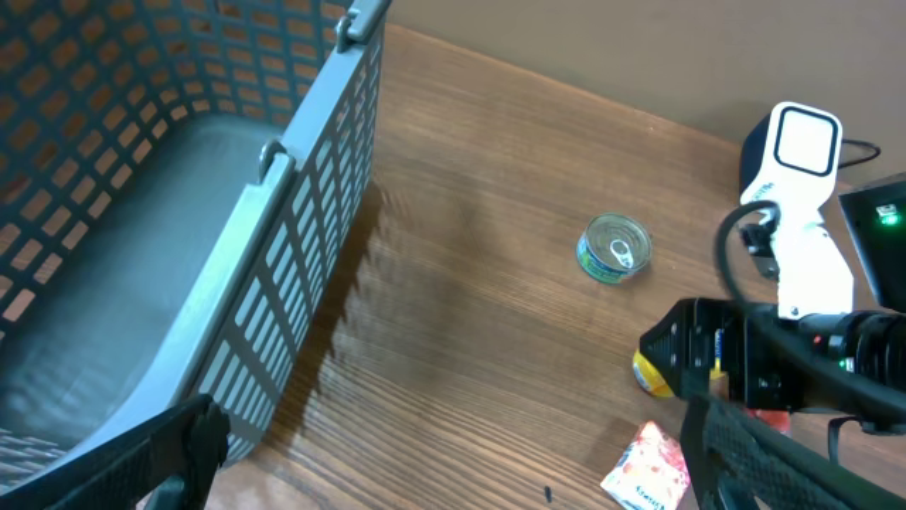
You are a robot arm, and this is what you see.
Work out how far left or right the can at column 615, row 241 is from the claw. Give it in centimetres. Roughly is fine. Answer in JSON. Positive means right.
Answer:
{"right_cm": 18}
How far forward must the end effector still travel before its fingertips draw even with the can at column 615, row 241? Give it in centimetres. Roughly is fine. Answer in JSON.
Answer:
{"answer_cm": 39}
